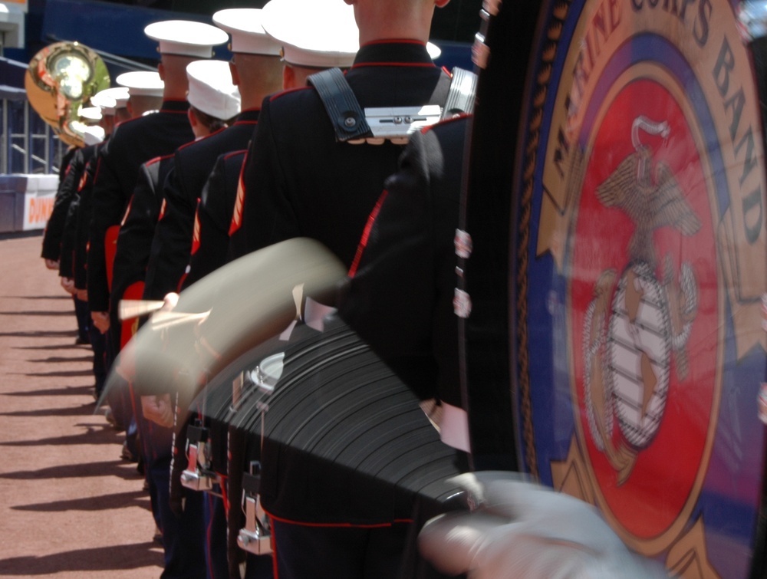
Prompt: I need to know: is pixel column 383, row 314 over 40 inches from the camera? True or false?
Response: True.

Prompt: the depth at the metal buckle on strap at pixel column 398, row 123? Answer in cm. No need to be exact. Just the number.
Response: 314

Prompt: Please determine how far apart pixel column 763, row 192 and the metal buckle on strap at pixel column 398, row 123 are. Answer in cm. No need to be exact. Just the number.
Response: 141

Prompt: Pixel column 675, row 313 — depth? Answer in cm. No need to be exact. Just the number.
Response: 192

